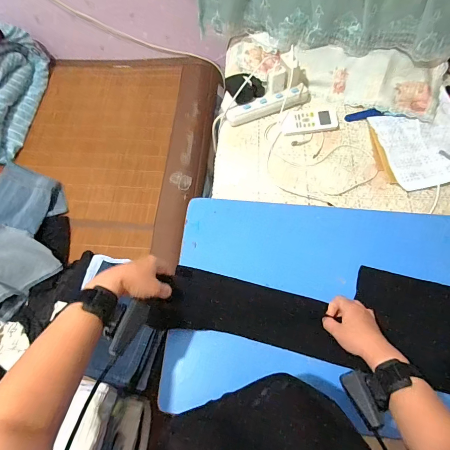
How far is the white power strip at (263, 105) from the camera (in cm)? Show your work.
Edge pixels: (226, 119), (309, 92)
Actual size parallel to the image plane ≈ 21.2 cm
Size in pixels = √((309 − 226)² + (119 − 92)²) = 87 px
Focal length ≈ 310 px
Distance = focal length × actual size ÷ size in pixels = 310 × 21.2 ÷ 87 = 75.5 cm
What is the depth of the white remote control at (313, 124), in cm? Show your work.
Edge pixels: (282, 124), (338, 120)
Actual size parallel to the image plane ≈ 13.4 cm
Size in pixels = √((338 − 282)² + (124 − 120)²) = 56 px
Distance = focal length × actual size ÷ size in pixels = 310 × 13.4 ÷ 56 = 74.2 cm
